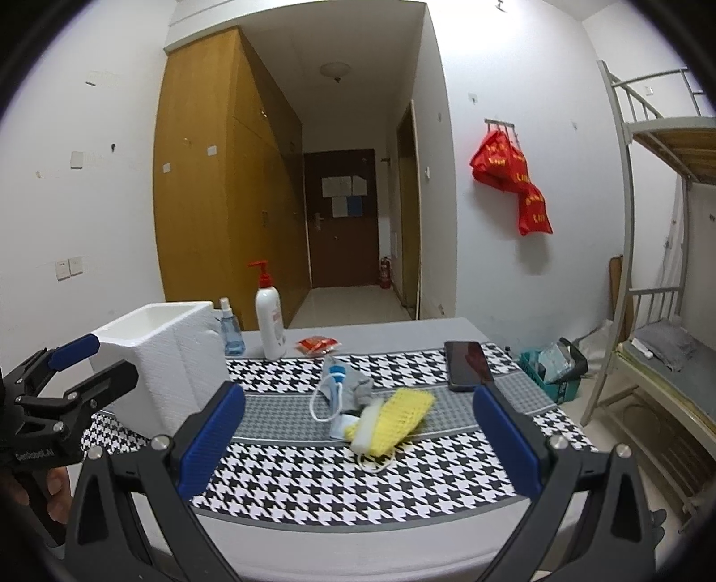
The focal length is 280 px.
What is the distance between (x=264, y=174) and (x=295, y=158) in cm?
136.0

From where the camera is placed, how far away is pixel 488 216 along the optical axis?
1.325 meters

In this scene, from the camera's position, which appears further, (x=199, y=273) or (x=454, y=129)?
(x=199, y=273)

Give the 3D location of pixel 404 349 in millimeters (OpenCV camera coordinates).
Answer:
(97, 93, 563)

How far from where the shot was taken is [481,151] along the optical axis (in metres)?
1.161

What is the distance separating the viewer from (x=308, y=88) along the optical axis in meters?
2.318

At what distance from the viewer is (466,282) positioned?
1.440m

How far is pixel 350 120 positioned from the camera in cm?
341.1

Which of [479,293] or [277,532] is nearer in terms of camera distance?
[277,532]

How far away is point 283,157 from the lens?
8.331ft

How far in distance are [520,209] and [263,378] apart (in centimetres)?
151.9

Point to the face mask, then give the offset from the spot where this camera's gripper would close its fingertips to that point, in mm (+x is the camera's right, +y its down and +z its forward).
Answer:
[334, 394], offset (-30, 71, 186)

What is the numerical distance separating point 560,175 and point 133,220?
2.642 metres

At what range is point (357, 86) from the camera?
7.699 ft

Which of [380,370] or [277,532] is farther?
[380,370]

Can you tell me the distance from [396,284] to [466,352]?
3.092 m

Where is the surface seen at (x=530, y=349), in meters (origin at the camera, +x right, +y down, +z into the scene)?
(1.165, 0.301, 1.574)

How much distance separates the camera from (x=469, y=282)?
144.0 centimetres
